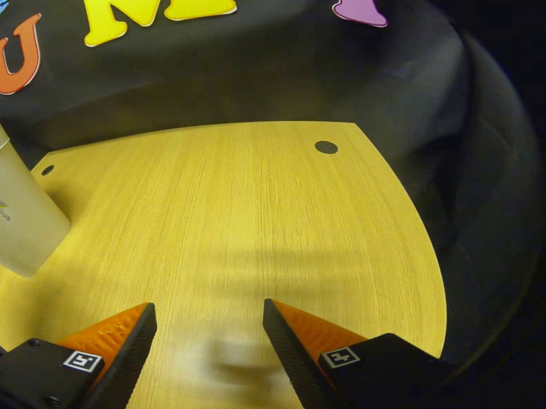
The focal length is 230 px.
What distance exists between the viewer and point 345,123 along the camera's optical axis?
0.58m

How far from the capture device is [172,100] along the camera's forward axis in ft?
1.51

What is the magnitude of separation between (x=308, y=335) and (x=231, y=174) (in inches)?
14.98

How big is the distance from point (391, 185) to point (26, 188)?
708mm

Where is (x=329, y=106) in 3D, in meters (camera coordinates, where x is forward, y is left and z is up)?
(0.525, -0.164, 0.283)

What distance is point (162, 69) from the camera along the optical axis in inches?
15.01

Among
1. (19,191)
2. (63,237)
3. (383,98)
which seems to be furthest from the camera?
(383,98)

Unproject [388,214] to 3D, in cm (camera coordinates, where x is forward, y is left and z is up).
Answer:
(38.6, -22.3, -2.0)

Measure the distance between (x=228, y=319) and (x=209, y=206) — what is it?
8.56 inches

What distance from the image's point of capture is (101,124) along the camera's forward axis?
1.515 ft

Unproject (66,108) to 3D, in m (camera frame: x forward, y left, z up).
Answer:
(0.368, 0.546, 0.324)

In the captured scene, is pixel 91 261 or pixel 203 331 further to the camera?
pixel 91 261

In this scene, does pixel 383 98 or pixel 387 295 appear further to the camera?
pixel 383 98

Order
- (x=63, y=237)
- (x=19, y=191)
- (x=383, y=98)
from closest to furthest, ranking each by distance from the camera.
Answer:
1. (x=19, y=191)
2. (x=63, y=237)
3. (x=383, y=98)

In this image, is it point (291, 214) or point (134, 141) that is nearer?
point (291, 214)

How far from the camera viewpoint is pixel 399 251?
0.33 meters

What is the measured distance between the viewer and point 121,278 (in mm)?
275

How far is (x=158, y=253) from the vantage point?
314 mm

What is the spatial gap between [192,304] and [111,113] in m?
0.57

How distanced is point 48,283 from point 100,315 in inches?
6.27

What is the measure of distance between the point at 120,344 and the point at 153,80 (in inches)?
22.26

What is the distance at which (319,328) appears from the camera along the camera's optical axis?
0.365 feet

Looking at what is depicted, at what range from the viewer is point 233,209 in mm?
381
